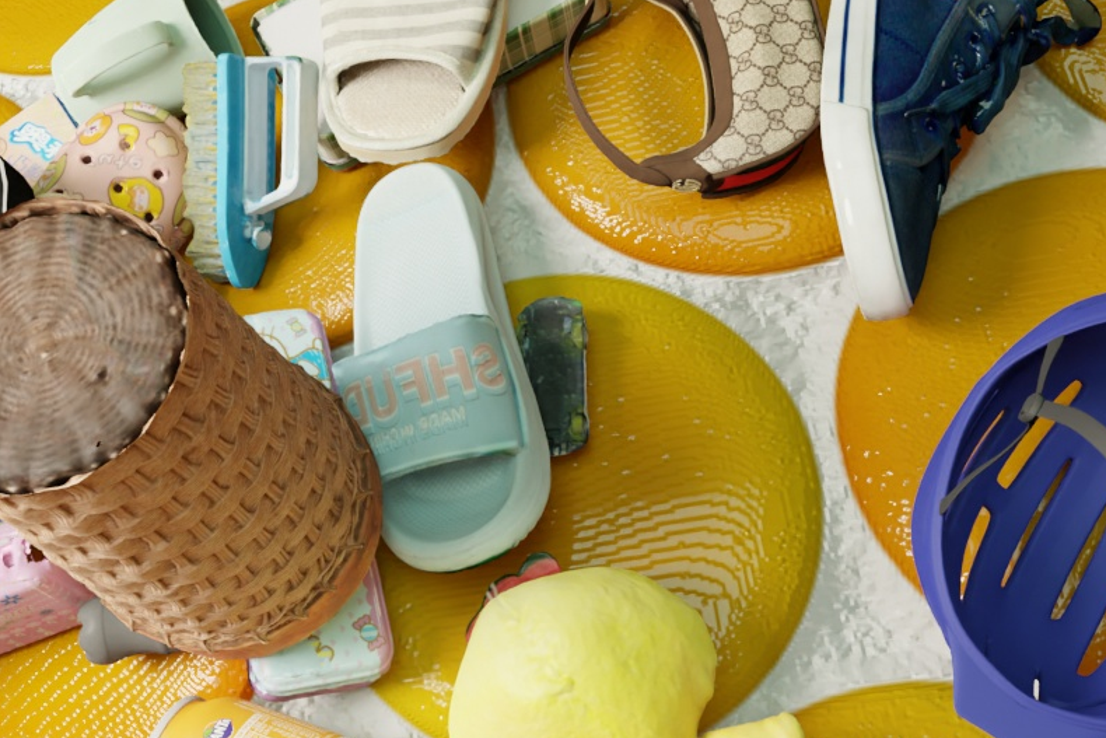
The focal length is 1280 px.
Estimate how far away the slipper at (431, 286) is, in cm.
68.1
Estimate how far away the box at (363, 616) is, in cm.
68.2
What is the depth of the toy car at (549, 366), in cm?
69.3
